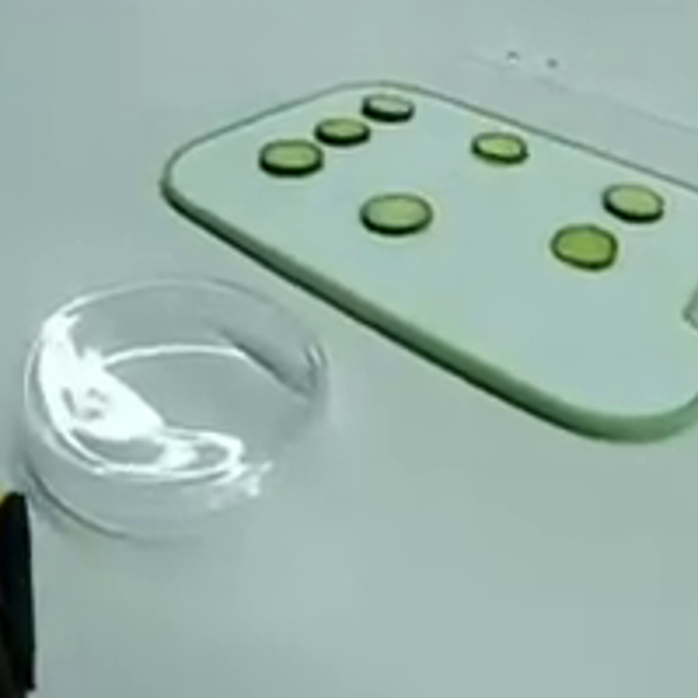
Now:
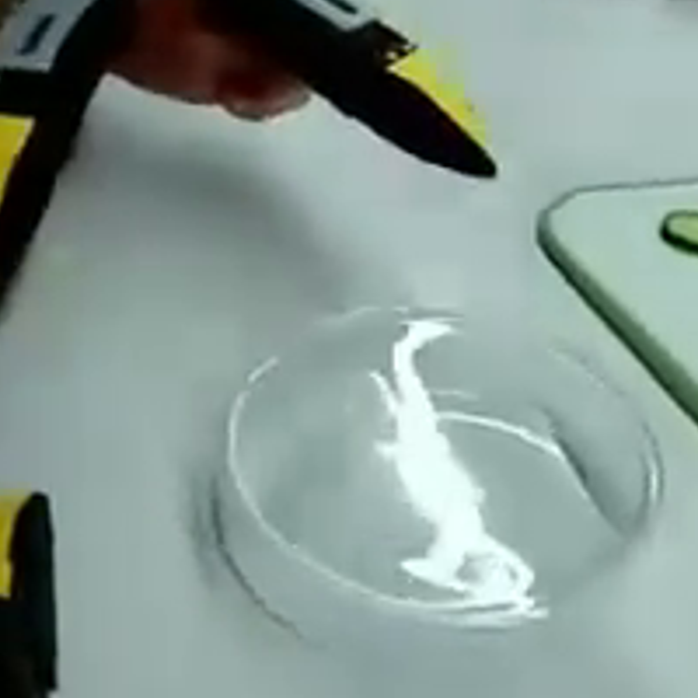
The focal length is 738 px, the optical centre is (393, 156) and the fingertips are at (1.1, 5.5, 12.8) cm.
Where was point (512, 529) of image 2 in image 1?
[227, 419]
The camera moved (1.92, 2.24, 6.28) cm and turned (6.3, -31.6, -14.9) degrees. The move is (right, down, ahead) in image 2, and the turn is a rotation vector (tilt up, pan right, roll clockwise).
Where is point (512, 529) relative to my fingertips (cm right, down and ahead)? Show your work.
Same point in image 1: (227, 419)
Lens distortion: too large to triangulate
Depth by eye ≈ 16.0 cm
Right of the camera ≈ 2.9 cm
Down from the camera ≈ 9.0 cm
Offset = (right, down, depth) − fingertips = (2.9, 9.0, 16.0) − (1.1, 5.5, 12.8) = (1.8, 3.5, 3.2) cm
Between the fingers? no
